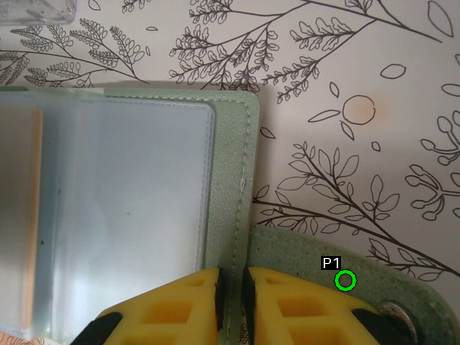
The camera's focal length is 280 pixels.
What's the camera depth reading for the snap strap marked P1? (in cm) ~8.3 cm
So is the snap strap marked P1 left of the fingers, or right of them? Right
